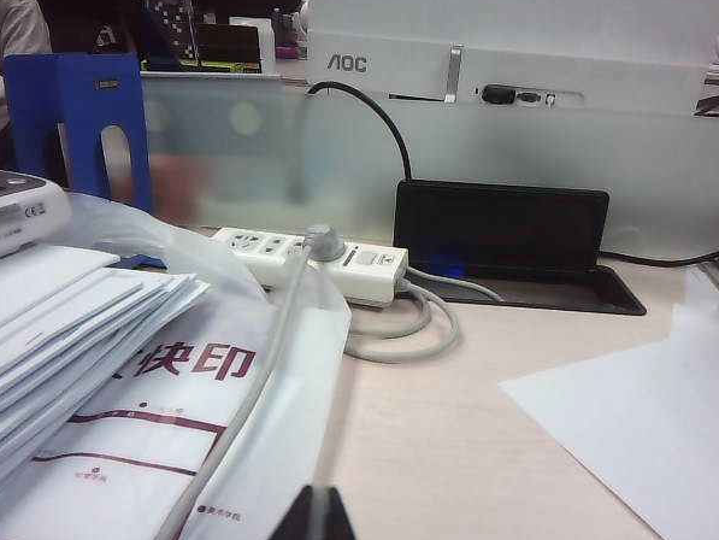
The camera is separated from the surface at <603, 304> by 21.1 in.
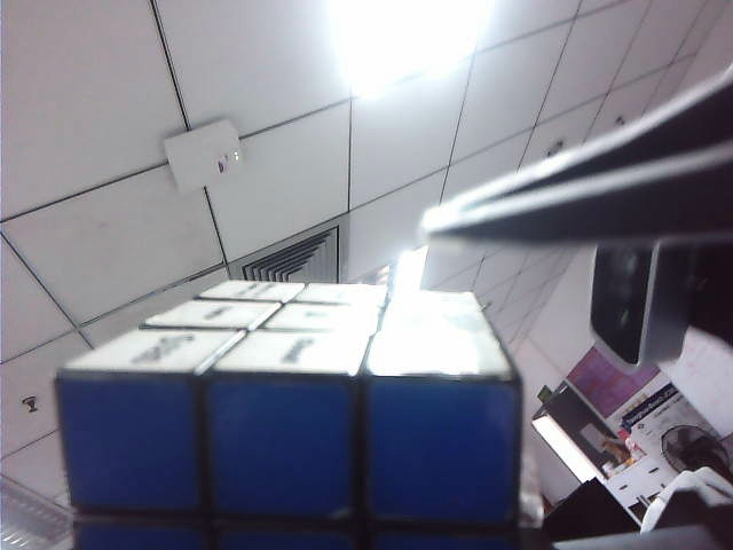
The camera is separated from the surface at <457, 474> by 2.8 in.
